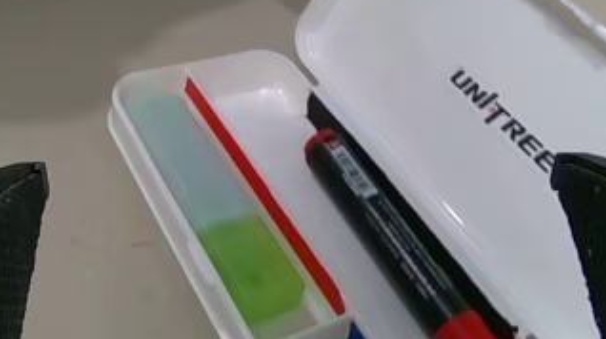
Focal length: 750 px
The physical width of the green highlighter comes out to three centimetres.
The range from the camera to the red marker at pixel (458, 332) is twenty-five centimetres.
